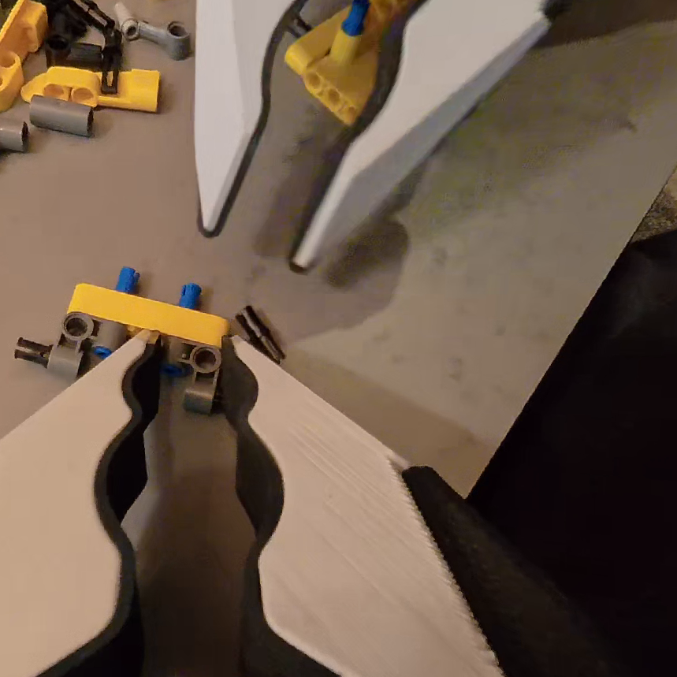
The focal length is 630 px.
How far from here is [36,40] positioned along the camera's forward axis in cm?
17.7

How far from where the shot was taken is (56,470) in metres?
0.085

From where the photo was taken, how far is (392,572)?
7.9 centimetres

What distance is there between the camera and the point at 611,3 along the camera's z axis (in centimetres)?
25.8

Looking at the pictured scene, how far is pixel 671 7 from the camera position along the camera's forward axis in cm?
26.5

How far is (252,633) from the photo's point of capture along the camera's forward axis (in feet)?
0.234

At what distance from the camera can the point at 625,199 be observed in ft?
0.720

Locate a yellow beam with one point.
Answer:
(150,310)

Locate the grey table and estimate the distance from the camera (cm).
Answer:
(64, 225), 16.0 cm

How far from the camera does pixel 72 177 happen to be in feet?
0.549
